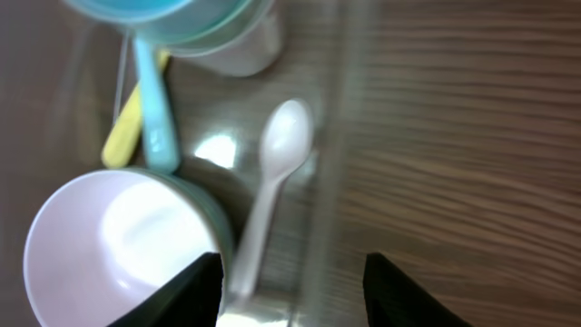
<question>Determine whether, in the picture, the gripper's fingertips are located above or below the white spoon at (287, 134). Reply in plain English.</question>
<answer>The gripper's fingertips appear below the white spoon at (287, 134) in the picture.</answer>
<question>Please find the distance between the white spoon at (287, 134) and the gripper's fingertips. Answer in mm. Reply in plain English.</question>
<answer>Approximately 132 millimeters.</answer>
